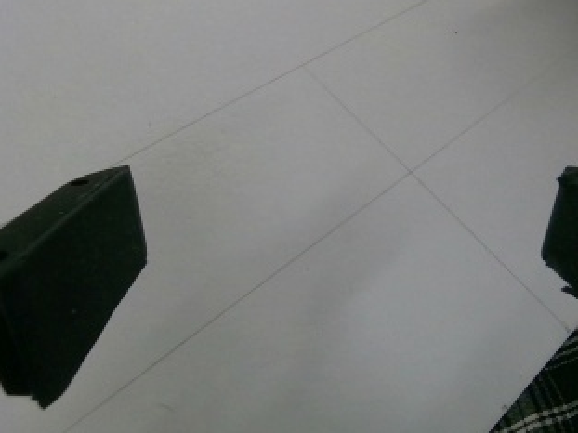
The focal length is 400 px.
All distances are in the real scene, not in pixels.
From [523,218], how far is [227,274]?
0.505 feet

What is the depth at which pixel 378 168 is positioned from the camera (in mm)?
213

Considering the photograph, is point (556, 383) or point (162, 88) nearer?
point (556, 383)

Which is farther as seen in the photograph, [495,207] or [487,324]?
[495,207]

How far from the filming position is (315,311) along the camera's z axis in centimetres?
17.9

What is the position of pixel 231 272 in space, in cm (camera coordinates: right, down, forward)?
(-2.6, 2.5, 18.5)

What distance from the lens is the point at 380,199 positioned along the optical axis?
0.671 ft

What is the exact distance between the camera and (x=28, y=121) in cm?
21.5

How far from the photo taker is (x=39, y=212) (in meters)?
0.073

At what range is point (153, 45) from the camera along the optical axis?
24.2 cm

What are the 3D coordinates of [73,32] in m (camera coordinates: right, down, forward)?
(-0.125, -0.107, 0.243)

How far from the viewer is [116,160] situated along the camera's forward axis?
0.681ft

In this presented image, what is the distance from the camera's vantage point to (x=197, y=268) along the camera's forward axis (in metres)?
0.185

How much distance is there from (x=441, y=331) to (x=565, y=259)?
106 mm

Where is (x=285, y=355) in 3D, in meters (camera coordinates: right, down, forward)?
(-0.001, 0.059, 0.170)

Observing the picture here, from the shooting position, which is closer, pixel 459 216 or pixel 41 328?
pixel 41 328

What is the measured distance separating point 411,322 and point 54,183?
0.590 ft

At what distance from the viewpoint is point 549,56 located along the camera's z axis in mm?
256

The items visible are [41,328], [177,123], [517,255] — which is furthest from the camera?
[177,123]

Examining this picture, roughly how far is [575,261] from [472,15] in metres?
0.251

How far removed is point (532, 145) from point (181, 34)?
21.8 cm

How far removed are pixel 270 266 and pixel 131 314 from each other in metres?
0.062

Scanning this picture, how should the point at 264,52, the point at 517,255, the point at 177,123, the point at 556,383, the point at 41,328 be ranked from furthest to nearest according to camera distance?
the point at 264,52 → the point at 177,123 → the point at 517,255 → the point at 556,383 → the point at 41,328
